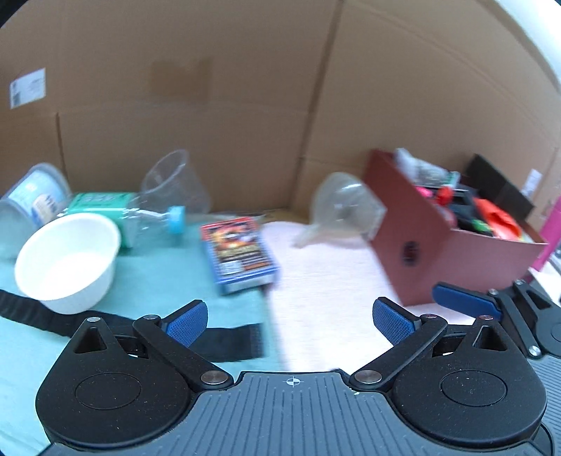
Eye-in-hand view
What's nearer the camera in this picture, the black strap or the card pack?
The black strap
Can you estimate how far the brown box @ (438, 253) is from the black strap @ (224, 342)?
Roughly 19.8 cm
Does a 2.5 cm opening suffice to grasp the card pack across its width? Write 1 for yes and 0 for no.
0
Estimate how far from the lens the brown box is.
Roughly 21.2 cm
